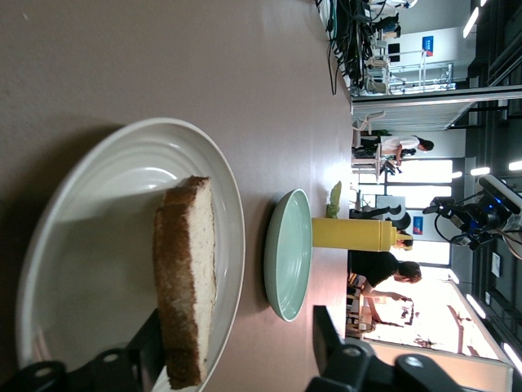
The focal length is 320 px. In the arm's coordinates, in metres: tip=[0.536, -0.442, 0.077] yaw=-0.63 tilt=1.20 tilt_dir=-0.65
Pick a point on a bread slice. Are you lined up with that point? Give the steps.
Bread slice: at (183, 220)
Where the gripper would land if it went straight down: (142, 300)
Error right in the picture ≈ -0.041 m, after correcting for the viewing angle (in raw pixels, the point is right of the landing spot)
Error up in the picture ≈ 0.058 m
Picture right, in the arm's axes = (cos(yaw), sin(yaw)) = (cos(-0.63), sin(-0.63)) = (0.808, -0.589)
Picture up, in the arm's axes = (-sin(yaw), cos(yaw)) = (0.589, 0.808)
Move = error right · picture right + error up · picture up = -0.041 · (0.808, -0.589) + 0.058 · (0.589, 0.808) = (0.001, 0.071) m
New position = tip + move = (0.536, -0.442) + (0.001, 0.071) = (0.537, -0.371) m
Length of the move = √(0.001² + 0.071²) = 0.071 m
Lined up (within 0.02 m)? 0.071 ≥ 0.02, so no
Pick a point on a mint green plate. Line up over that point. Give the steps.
Mint green plate: at (289, 237)
Where the gripper would land if it went straight down: (142, 300)
Error right in the picture ≈ 0.344 m
Error up in the picture ≈ -0.037 m, after correcting for the viewing angle (in raw pixels, the point is above the landing spot)
Picture right, in the arm's axes = (cos(yaw), sin(yaw)) = (cos(-0.63), sin(-0.63)) = (0.808, -0.589)
Picture up, in the arm's axes = (-sin(yaw), cos(yaw)) = (0.589, 0.808)
Move = error right · picture right + error up · picture up = 0.344 · (0.808, -0.589) + (-0.037) · (0.589, 0.808) = (0.256, -0.233) m
New position = tip + move = (0.536, -0.442) + (0.256, -0.233) = (0.792, -0.675) m
Length of the move = √(0.256² + (-0.233)²) = 0.346 m
Lined up before the move (within 0.02 m)? 0.346 ≥ 0.02, so no
